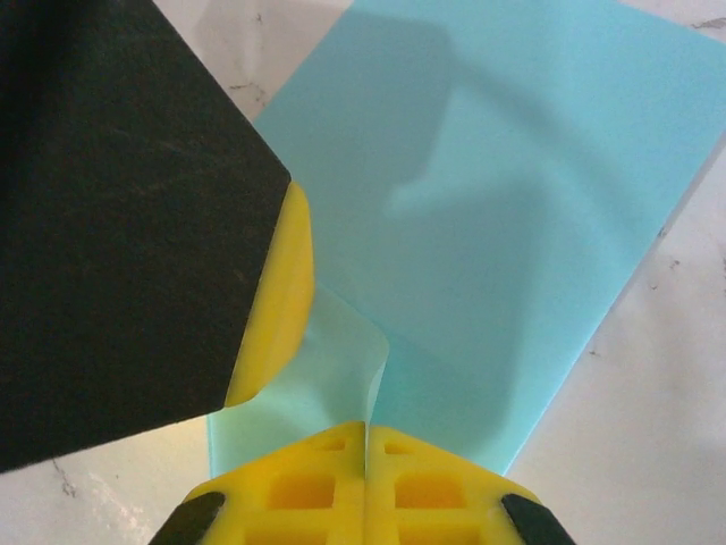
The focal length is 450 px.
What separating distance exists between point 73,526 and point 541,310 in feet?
0.376

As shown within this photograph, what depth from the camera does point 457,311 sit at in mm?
101

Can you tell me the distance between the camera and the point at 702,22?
0.373 feet

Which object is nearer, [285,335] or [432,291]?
[285,335]

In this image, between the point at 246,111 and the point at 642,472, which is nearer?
the point at 642,472

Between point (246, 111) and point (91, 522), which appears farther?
point (246, 111)

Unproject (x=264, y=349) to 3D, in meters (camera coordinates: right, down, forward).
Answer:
(-0.015, 0.011, 0.068)

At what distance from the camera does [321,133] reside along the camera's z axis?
0.381ft

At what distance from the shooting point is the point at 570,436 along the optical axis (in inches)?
3.66

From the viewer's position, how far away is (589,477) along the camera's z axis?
9.1 cm

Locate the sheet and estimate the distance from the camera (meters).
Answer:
[511,227], 0.105 meters

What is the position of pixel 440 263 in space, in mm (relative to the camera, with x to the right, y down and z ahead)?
(18, -3, 105)

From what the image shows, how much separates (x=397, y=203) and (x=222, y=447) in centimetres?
7.0

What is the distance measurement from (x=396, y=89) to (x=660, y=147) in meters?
0.066

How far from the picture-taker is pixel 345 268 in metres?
0.107

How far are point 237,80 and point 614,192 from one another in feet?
0.334

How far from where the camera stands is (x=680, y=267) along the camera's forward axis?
0.099 metres

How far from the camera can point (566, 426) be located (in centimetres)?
9.4
